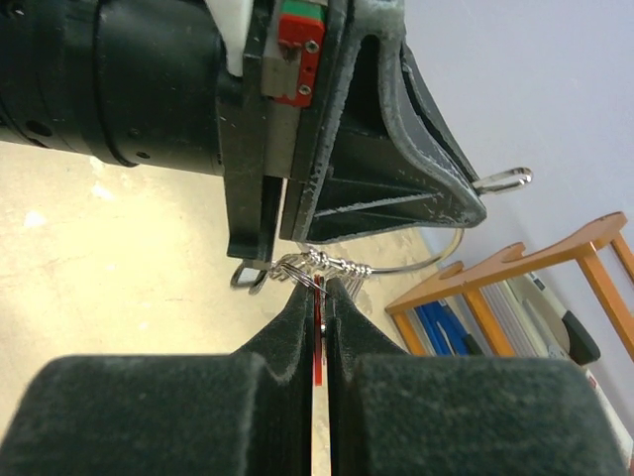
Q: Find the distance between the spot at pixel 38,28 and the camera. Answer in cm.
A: 9.0cm
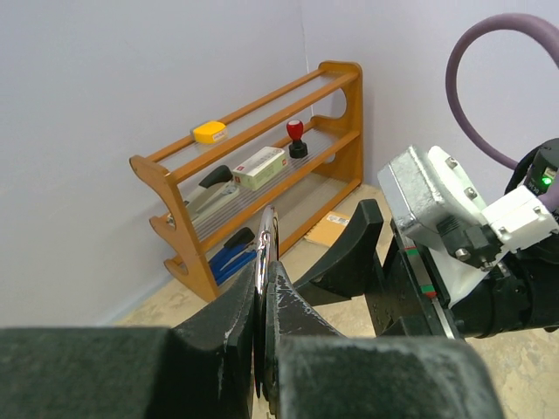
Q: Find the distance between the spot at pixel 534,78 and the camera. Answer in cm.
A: 56.5cm
